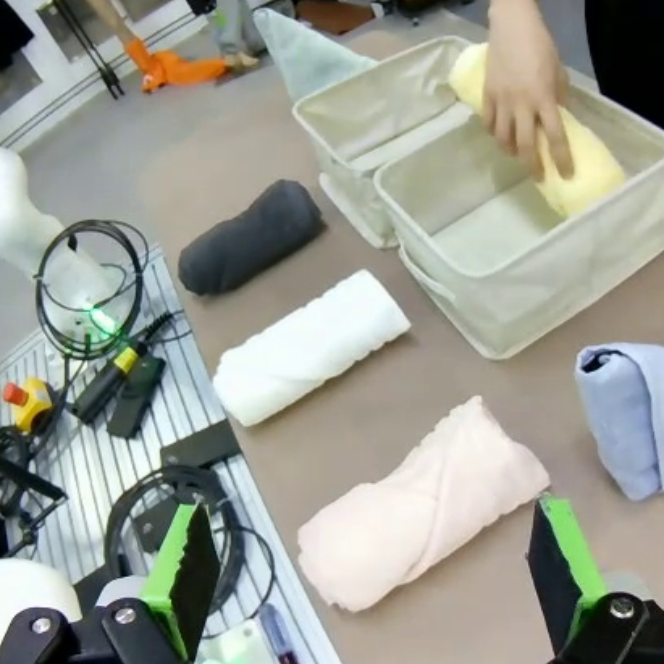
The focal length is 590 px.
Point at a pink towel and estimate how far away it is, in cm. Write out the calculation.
Location: (427, 498)
Endpoints: (316, 589), (512, 439)
Span in pixels = sqrt((512 - 316)^2 + (589 - 439)^2) = 247 px
True span: about 21.1 cm
Depth = focal length * true span / span in pixels = 590 * 21.1 / 247 = 50.4 cm
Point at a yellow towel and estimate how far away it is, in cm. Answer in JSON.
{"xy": [580, 175], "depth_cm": 56.5}
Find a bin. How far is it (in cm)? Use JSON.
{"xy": [540, 264], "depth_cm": 52.4}
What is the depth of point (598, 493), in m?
0.506
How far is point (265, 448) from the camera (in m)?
0.643
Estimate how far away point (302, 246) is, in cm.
80.5
